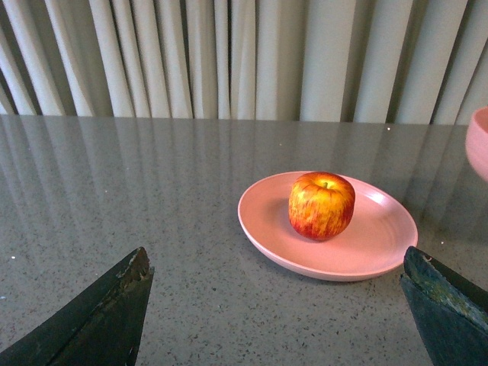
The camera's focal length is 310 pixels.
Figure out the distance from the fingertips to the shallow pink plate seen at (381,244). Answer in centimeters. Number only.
27.1
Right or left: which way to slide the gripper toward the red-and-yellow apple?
right
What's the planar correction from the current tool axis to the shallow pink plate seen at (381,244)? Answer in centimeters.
14.1 right, 14.9 down
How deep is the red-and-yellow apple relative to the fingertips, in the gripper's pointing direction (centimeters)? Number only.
17.2
